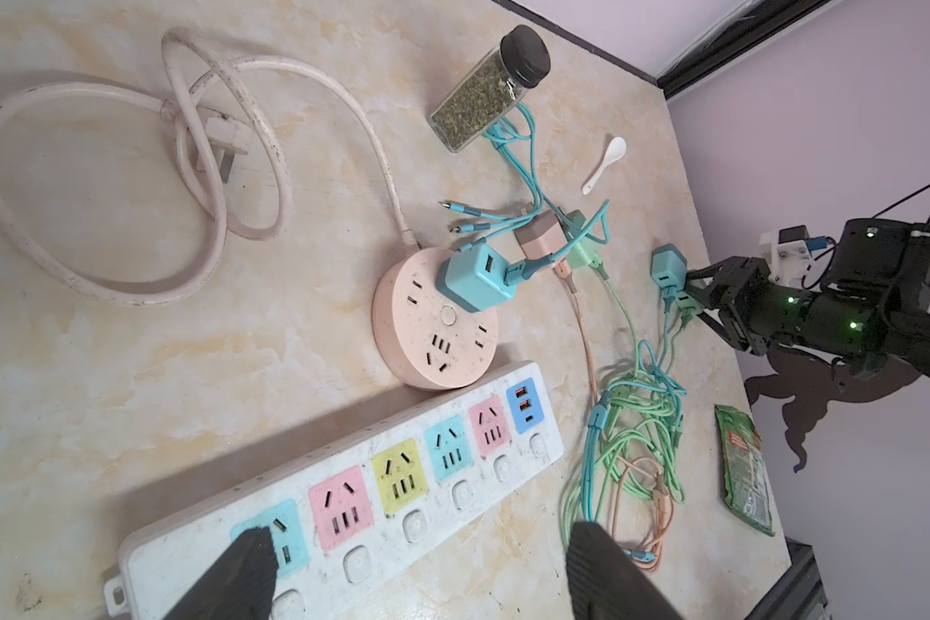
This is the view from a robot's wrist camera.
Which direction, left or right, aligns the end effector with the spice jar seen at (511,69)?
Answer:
The answer is right.
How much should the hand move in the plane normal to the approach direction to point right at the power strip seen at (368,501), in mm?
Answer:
It's 27 millimeters to the left and 132 millimeters down in the gripper's frame.
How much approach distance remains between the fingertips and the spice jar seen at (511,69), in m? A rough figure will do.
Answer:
Roughly 0.31 meters.
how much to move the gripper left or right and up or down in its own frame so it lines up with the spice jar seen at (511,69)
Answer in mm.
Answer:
The sideways and vertical offset from the gripper's axis to the spice jar seen at (511,69) is 75 millimeters to the right and 81 millimeters up.
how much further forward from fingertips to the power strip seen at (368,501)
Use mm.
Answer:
I'd say 125 millimeters.
